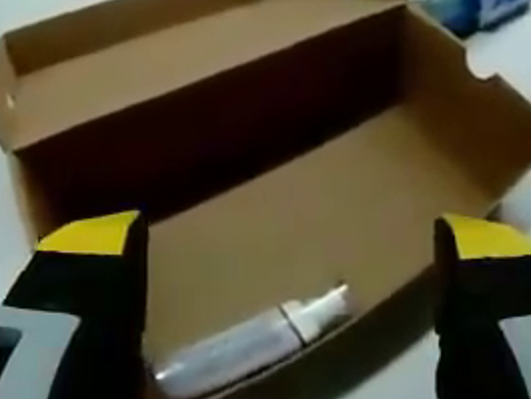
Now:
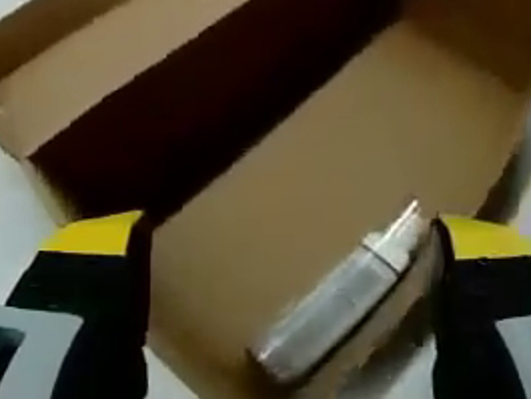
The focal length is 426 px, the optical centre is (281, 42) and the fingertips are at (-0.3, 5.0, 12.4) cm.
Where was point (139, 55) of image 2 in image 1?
[145, 85]
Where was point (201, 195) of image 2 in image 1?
[164, 223]
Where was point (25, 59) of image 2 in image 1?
[46, 63]
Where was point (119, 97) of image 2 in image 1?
[117, 117]
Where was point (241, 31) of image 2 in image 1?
[244, 84]
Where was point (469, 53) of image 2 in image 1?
[455, 151]
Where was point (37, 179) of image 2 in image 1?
[17, 172]
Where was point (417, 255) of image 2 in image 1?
[329, 332]
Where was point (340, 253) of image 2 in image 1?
[264, 310]
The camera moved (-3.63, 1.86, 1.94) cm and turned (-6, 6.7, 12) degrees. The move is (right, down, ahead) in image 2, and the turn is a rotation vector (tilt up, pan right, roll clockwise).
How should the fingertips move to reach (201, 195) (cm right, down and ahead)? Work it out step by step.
Match in image 1: (164, 223)
Lens distortion: too large to triangulate
Depth by eye ≈ 24.1 cm
Right of the camera ≈ -4.8 cm
Down from the camera ≈ 9.2 cm
From the fingertips = (right, down, depth) - fingertips = (-4.8, 9.2, 24.1) - (-0.3, 5.0, 12.4) = (-4.5, 4.2, 11.7) cm
Is that point where the fingertips would close? no
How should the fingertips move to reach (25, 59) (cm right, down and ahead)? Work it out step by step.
Match in image 1: (46, 63)
Lens distortion: too large to triangulate
Depth by eye ≈ 28.2 cm
Right of the camera ≈ -19.5 cm
Down from the camera ≈ 1.3 cm
From the fingertips = (right, down, depth) - fingertips = (-19.5, 1.3, 28.2) - (-0.3, 5.0, 12.4) = (-19.2, -3.7, 15.8) cm
Is that point where the fingertips would close? no
